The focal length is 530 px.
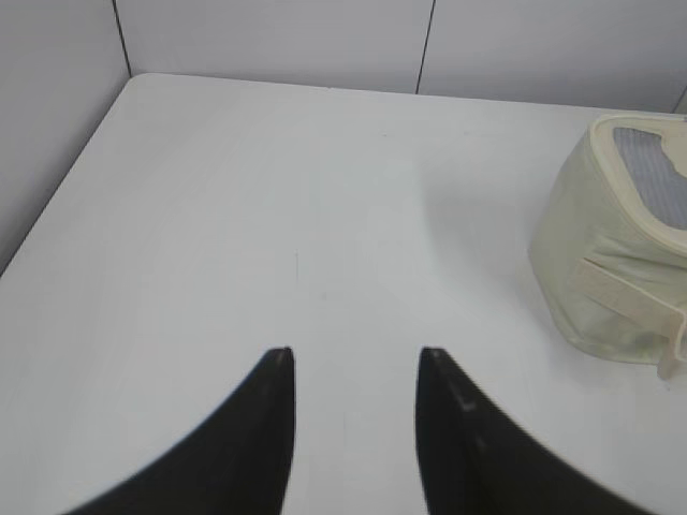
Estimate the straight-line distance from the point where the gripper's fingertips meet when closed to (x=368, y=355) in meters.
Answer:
0.293

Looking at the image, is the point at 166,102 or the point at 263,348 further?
the point at 166,102

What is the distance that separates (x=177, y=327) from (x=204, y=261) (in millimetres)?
72

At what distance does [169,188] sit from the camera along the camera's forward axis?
531mm

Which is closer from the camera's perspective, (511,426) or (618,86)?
(511,426)

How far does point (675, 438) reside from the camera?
0.378 metres

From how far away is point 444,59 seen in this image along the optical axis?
0.688 m

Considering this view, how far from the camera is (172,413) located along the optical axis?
1.195ft

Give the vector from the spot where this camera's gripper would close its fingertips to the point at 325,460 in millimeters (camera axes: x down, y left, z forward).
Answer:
(113, 14, 227)

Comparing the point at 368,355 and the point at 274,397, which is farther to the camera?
the point at 368,355

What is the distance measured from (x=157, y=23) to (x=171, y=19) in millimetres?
19

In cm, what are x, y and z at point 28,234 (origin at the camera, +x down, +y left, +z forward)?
(-0.5, 29.6, 50.1)

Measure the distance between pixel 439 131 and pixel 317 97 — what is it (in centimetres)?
16.2

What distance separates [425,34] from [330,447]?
51.6 cm

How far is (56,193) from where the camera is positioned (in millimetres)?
515

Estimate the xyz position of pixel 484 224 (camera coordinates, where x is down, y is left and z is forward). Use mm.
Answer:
(-15, -140, 524)

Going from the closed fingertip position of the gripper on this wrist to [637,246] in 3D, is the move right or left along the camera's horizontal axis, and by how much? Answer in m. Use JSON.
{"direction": "right", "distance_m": 0.191}

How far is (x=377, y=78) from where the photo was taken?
0.706 m

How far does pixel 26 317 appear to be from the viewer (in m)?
0.413

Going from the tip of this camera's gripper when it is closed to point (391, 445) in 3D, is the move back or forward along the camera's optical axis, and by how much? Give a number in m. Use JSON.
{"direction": "forward", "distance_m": 0.238}

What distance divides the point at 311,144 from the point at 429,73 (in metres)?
0.213

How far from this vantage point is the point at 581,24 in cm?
65.6

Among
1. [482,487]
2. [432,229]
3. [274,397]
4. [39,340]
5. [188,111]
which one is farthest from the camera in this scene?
[188,111]

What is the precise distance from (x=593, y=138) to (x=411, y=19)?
340 millimetres

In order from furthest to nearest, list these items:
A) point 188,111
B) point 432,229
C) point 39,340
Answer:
point 188,111 → point 432,229 → point 39,340

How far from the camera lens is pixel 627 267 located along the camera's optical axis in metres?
0.369

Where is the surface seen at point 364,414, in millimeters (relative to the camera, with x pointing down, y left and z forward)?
(123, -15, 372)
